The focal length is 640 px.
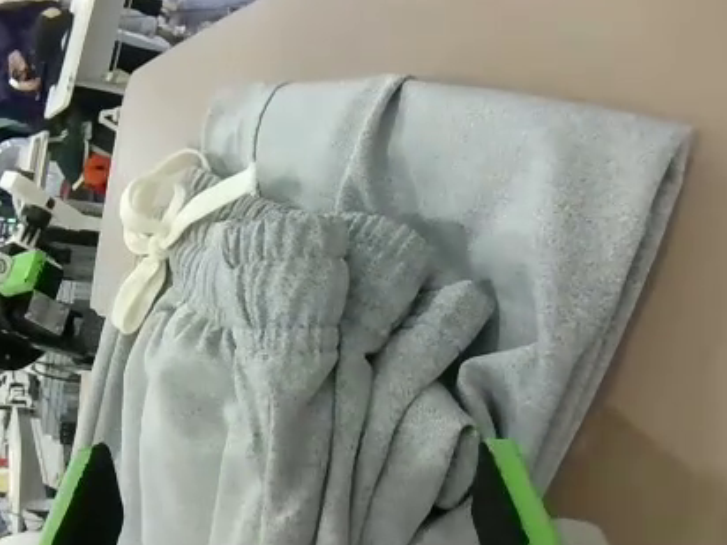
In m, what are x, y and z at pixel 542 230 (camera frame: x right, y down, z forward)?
(0.048, -0.011, 0.166)

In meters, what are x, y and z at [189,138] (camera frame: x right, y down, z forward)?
(-0.138, -0.109, 0.496)

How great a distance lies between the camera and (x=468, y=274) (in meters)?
0.201

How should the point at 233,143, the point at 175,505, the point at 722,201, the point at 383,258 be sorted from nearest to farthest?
1. the point at 722,201
2. the point at 383,258
3. the point at 175,505
4. the point at 233,143

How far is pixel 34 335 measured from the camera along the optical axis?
0.407 meters

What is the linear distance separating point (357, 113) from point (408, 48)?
0.039m

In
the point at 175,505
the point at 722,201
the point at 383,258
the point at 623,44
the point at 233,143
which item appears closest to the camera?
the point at 722,201

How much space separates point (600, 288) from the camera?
0.157 meters

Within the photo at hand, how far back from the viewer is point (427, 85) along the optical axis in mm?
222

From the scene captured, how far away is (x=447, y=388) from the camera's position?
18.7 cm

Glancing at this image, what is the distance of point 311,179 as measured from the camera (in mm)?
273

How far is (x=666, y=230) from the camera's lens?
158 millimetres

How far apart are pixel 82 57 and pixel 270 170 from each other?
4.824 ft

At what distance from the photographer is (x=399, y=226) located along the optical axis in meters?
0.206

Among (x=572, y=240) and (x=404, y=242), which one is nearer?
(x=572, y=240)

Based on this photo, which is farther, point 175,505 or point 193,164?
point 193,164

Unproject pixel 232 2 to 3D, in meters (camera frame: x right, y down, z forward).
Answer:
(-0.642, -1.370, 3.006)

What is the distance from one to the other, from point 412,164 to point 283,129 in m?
0.090

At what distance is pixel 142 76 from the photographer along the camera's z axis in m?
0.683

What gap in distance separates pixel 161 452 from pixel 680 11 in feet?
0.763

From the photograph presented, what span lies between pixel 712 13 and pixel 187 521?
0.803ft

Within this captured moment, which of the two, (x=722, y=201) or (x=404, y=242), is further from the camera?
(x=404, y=242)

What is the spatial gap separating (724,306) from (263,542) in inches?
5.60
